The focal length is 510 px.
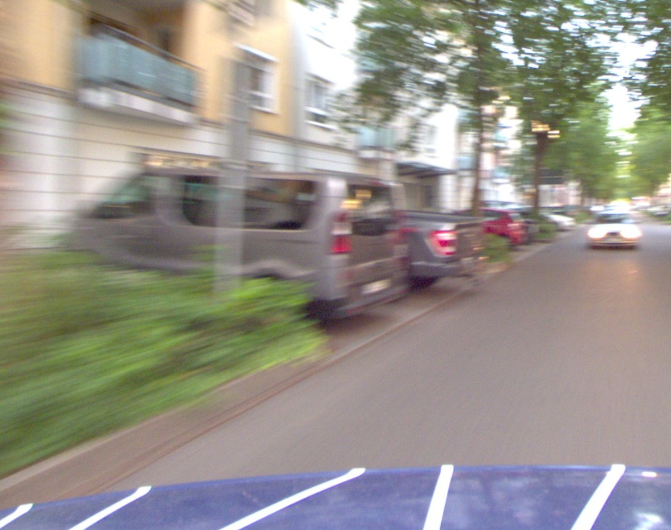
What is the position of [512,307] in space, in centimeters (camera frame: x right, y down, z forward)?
(304, 73, 831)

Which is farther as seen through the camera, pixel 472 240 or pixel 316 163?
pixel 316 163

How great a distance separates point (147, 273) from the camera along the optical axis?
22.7 ft

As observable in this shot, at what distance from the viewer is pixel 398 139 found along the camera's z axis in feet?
72.5

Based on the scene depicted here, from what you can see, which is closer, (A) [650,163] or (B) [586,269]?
(B) [586,269]

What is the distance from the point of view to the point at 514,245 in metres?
17.0

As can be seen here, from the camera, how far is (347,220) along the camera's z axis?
230 inches

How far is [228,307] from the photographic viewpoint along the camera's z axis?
532 cm

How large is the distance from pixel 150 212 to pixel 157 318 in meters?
2.28

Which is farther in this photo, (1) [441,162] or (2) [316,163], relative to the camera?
(1) [441,162]

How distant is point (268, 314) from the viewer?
17.3 feet

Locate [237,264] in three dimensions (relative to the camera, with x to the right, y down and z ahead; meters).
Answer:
(-1.04, -0.03, 6.21)

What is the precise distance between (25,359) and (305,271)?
99.6 inches

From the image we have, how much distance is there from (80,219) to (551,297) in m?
7.45

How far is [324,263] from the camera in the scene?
5.64 m

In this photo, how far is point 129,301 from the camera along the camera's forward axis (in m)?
6.07

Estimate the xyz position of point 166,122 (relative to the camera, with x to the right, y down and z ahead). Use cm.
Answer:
(-336, -299, 1129)

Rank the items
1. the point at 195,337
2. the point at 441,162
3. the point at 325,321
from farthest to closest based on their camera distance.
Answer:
the point at 441,162 > the point at 325,321 > the point at 195,337

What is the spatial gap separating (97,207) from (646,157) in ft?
174

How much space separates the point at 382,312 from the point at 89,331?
3.04 meters

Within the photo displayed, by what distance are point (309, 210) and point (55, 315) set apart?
2833 millimetres

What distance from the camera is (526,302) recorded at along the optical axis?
8.65m

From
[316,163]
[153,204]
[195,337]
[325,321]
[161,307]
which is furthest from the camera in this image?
[316,163]
